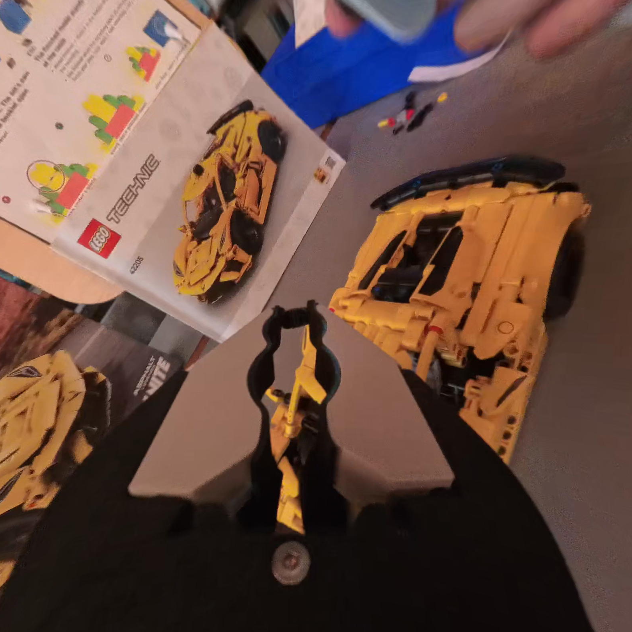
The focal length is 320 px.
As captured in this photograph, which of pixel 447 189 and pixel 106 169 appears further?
pixel 106 169

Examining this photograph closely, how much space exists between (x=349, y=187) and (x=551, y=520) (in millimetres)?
347

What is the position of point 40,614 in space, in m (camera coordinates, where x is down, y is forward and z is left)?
(0.044, 0.042, 0.040)

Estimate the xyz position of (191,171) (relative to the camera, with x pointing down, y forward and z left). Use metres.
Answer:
(-0.140, 0.323, 0.124)

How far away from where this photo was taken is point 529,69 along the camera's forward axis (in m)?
0.304

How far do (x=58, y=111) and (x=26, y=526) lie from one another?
0.404 metres

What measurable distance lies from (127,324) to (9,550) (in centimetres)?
57.8

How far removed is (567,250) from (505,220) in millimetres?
32

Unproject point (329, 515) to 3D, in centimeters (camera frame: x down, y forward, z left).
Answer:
(10.7, 16.5, -0.7)

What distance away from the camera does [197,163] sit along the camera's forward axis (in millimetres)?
327

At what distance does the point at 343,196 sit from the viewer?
0.387 meters

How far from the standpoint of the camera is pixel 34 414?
0.298m

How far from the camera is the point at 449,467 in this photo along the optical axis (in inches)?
2.66

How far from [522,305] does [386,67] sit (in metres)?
0.380

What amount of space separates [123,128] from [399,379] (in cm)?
38.6

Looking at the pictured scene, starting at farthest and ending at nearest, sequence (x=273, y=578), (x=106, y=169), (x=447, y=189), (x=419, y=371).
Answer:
(x=106, y=169) > (x=447, y=189) > (x=419, y=371) > (x=273, y=578)

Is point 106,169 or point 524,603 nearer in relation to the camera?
point 524,603

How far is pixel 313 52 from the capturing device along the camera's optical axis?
0.416 metres

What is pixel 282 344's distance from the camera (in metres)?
0.317

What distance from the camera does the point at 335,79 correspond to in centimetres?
44.0

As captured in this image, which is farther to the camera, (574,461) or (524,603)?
(574,461)

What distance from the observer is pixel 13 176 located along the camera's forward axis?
0.961 ft

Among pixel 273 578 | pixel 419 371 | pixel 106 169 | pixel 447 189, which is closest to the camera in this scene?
pixel 273 578
